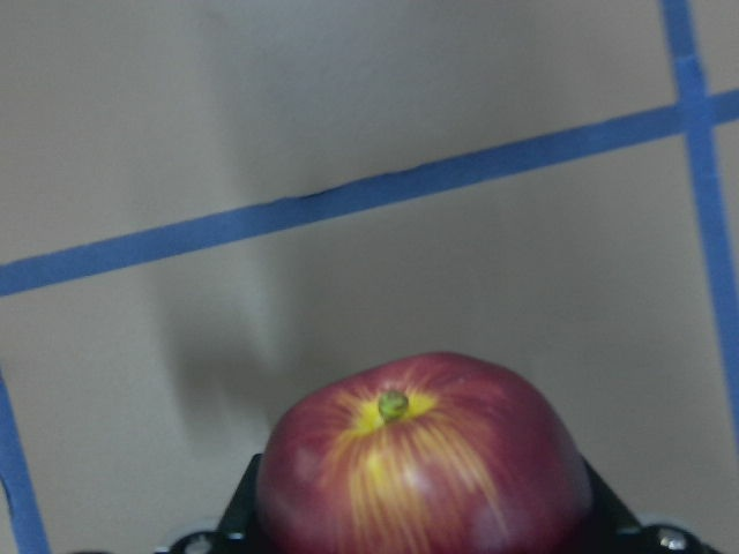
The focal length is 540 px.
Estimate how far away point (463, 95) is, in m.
0.176
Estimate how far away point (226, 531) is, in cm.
11.2
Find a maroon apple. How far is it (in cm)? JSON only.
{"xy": [427, 453], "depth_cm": 12.1}
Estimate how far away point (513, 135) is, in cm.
17.7
